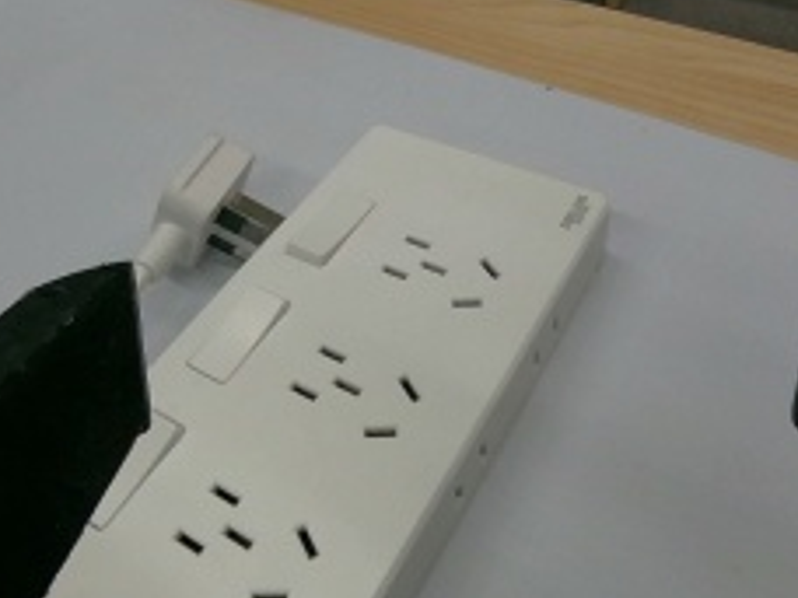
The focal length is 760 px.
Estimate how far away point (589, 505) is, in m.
0.191
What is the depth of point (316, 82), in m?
0.326
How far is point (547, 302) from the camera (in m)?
0.206
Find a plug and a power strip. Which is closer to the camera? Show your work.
Plug: at (211, 218), depth ≈ 23.8 cm
Power strip: at (341, 382), depth ≈ 19.4 cm
Compare the depths: 19.4 < 23.8
Closer to the camera: power strip
